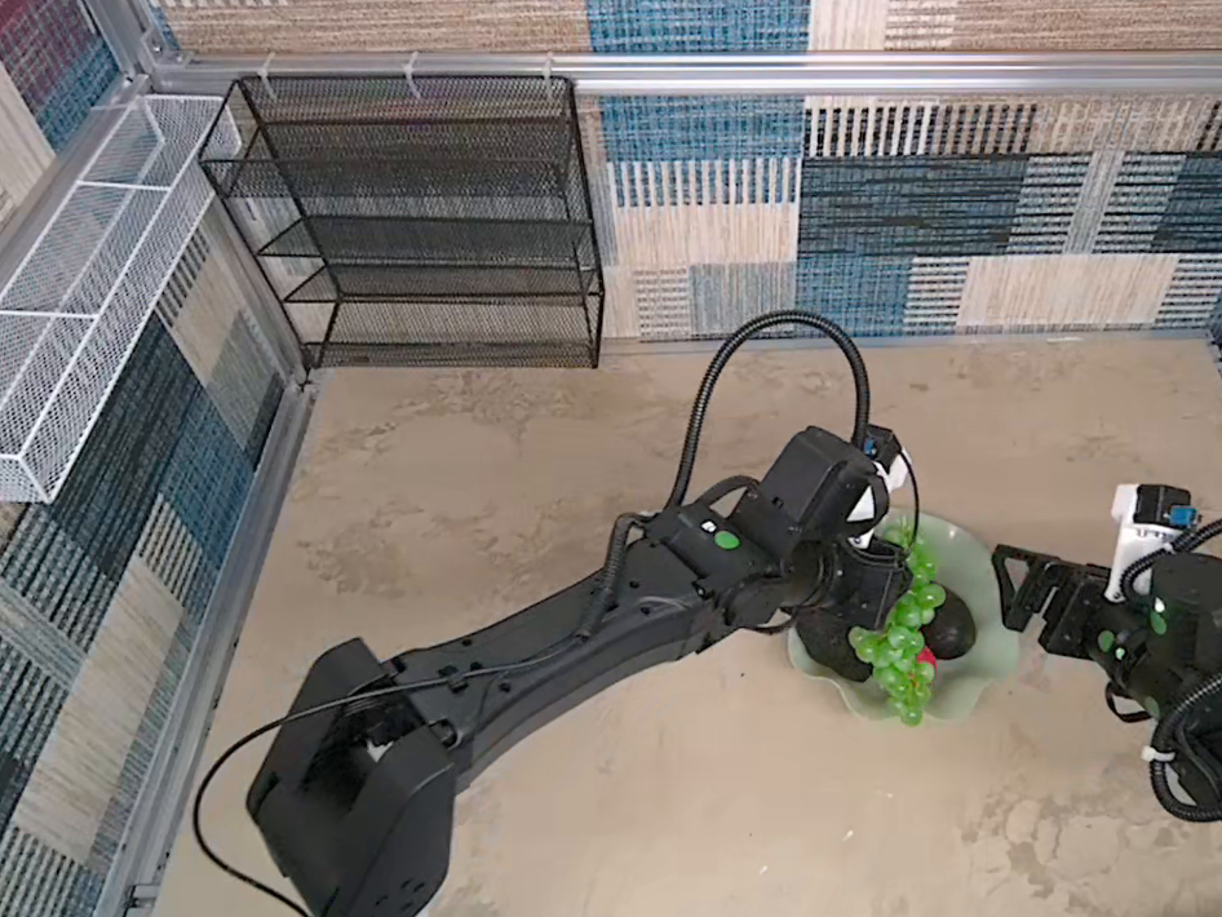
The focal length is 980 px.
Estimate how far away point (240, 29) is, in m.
0.94
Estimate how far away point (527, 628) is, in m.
0.52
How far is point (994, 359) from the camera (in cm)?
122.1
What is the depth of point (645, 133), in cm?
104.8
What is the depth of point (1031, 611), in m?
0.75
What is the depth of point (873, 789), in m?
0.88
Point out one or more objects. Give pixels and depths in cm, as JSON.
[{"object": "black wire mesh shelf rack", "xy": [399, 221], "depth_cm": 112.3}]
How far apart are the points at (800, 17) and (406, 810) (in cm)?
79.6
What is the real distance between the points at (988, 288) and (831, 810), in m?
0.67
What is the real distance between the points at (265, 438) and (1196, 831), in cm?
109.7
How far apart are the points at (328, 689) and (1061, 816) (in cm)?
66.0
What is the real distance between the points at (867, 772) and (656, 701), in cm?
20.7
